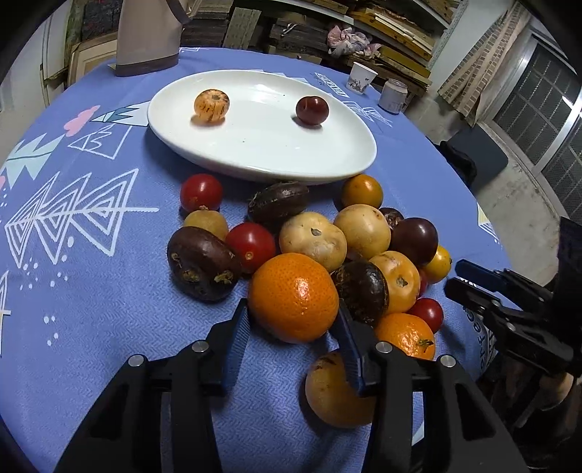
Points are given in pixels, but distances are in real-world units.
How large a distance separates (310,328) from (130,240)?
0.416 ft

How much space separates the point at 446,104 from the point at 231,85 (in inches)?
68.45

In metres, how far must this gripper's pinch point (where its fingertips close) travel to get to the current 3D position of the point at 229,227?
0.069

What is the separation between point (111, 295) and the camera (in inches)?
3.94

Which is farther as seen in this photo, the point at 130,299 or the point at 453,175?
the point at 453,175

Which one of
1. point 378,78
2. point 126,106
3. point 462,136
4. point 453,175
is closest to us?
point 126,106

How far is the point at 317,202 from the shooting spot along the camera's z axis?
0.192m

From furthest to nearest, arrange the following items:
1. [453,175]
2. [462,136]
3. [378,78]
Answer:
[378,78]
[462,136]
[453,175]

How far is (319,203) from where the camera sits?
0.193 metres

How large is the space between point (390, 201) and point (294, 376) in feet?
0.680

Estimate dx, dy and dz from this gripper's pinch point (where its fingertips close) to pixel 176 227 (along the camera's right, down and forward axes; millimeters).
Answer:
(-79, -49, 9)

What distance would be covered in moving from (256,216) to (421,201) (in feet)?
0.784

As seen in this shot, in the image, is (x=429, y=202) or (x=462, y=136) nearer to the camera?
(x=429, y=202)

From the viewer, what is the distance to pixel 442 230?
0.246 m

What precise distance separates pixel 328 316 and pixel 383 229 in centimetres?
8.3

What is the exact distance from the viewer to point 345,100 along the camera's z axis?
0.408 m

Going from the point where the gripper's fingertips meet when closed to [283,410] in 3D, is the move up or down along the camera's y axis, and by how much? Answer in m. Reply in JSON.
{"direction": "down", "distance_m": 0.054}

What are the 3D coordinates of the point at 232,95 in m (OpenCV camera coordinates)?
(-0.082, -0.210, 0.250)

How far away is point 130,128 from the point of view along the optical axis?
0.178 meters

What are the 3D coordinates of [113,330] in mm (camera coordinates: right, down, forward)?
(-102, 47, 91)

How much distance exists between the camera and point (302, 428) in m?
0.094

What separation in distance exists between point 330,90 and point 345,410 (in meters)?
0.554

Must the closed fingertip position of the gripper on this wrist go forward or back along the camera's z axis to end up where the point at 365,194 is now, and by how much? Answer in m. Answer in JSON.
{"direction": "forward", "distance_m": 0.045}

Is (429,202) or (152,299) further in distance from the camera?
(429,202)

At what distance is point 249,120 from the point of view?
22.5 cm

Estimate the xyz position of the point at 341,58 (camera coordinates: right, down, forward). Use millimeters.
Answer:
(316, -1205, 1019)

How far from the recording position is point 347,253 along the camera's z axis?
0.153m
